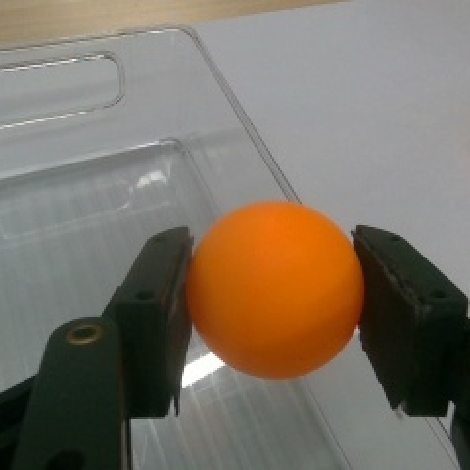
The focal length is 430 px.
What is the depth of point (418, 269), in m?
0.077
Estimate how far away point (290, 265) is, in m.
0.071
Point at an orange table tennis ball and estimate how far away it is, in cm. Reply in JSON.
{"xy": [275, 279], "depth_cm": 7.1}
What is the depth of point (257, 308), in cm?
7.1
